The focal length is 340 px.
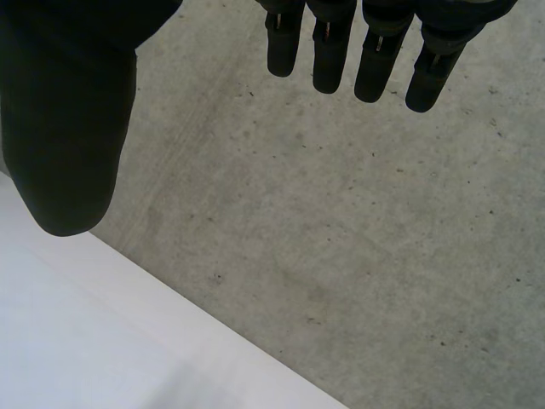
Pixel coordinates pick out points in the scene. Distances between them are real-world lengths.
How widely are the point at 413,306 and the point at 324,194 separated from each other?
27.3 centimetres

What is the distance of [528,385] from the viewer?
0.61 meters

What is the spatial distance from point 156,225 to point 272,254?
0.823 ft

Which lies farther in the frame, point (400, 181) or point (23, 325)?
point (400, 181)

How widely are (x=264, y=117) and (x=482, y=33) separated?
42.5cm

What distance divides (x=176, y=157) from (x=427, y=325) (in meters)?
0.59

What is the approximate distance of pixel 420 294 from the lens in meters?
0.64

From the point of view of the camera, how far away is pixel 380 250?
64.3 cm

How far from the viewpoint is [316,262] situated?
0.66 meters

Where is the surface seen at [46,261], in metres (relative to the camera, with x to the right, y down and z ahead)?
(-0.365, 0.097, 0.544)

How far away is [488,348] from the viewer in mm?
622

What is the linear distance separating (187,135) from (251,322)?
0.40 m

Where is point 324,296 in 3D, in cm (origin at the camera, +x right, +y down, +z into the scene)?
(10.9, 18.7, 66.1)

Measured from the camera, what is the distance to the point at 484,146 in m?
0.61

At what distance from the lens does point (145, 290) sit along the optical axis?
0.63 metres

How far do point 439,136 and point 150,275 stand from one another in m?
0.64

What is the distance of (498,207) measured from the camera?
2.007 feet

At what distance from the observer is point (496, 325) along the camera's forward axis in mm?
618

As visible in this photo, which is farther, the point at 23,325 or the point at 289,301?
the point at 289,301

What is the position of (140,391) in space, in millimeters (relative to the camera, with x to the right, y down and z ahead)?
(-161, 235, 412)

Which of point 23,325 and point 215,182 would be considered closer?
point 23,325
